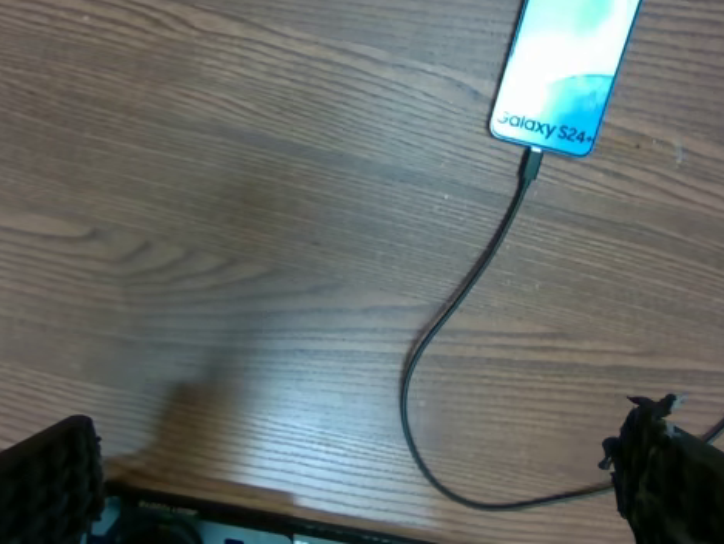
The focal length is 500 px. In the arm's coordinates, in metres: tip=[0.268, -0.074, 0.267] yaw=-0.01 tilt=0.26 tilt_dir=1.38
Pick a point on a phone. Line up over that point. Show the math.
Phone: pixel (578, 19)
Spot straight below the gripper: (325, 238)
Gap right in the picture ≈ 0.168 m
Gap up in the picture ≈ 0.150 m
Picture right, in the arm's axes = (cos(yaw), sin(yaw)) = (cos(-0.01), sin(-0.01)) = (1.000, -0.010)
Picture up, in the arm's axes = (-sin(yaw), cos(yaw)) = (0.010, 1.000)
Move = gap right × picture right + gap up × picture up = 0.168 × (1.000, -0.010) + 0.150 × (0.010, 1.000) = (0.170, 0.148) m
New position = tip + move = (0.268, -0.074) + (0.170, 0.148) = (0.438, 0.074) m
Length of the move = √(0.170² + 0.148²) = 0.225 m
Lined up before moving (within 0.02 m)? 0.225 ≥ 0.02, so no
